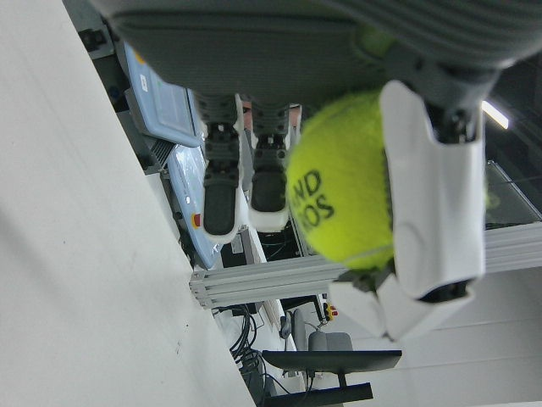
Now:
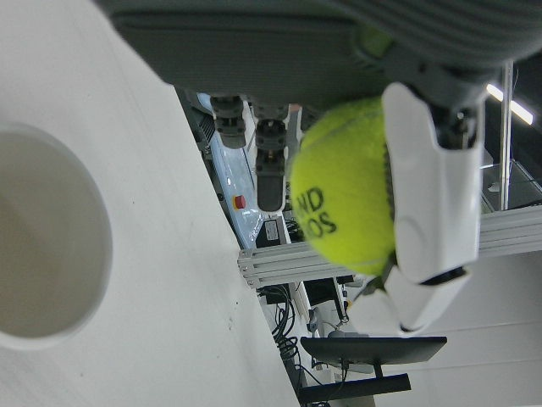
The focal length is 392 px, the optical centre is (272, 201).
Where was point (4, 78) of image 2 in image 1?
out of view
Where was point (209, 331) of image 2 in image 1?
[151, 358]
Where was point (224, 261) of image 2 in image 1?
[175, 285]
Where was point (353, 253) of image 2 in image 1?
moved
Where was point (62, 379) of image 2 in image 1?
out of view
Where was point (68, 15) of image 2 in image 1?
out of view
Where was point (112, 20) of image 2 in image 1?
on the gripper
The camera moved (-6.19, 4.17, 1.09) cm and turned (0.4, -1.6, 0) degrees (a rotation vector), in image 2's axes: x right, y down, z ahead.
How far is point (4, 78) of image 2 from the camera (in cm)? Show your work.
In image 1: out of view, so can't triangulate
Estimated depth ≈ 25.3 cm
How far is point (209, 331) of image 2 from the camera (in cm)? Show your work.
In image 1: (151, 358)
Lens distortion: small
Without the rotation = (151, 358) rotated by (-0.4, 1.6, 0) degrees = (163, 360)
Parallax in x = 163 - 209 = -46 px
Pixels from centre = 163 - 272 = -109 px
Depth = (focal length · move right - pixels from centre · move ahead) / parallax = (392 · (-6.19) - (-109) · 1.09) / (-46) = (-2426.48 - (-118.81)) / (-46) = -2307.67 / (-46) = 50.2 cm
